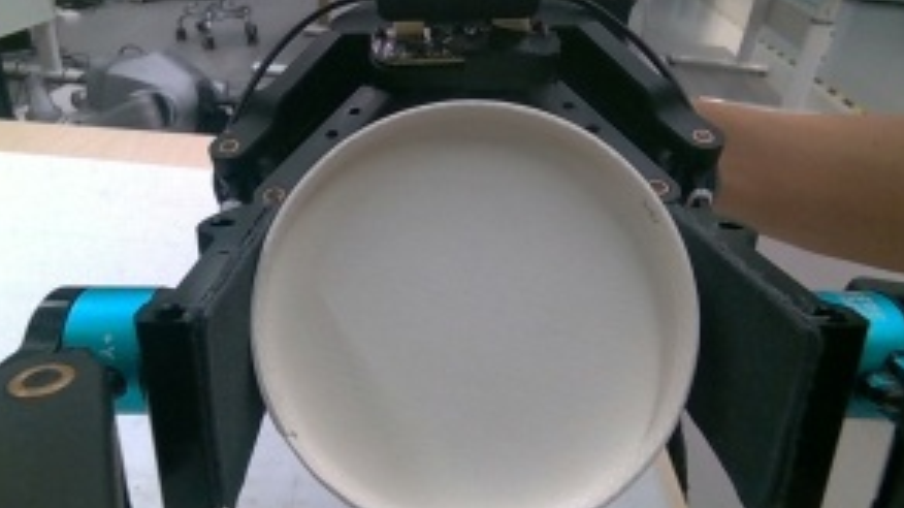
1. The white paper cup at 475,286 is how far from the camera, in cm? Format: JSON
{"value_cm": 9}
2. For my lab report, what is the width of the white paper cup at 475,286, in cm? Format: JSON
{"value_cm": 6}
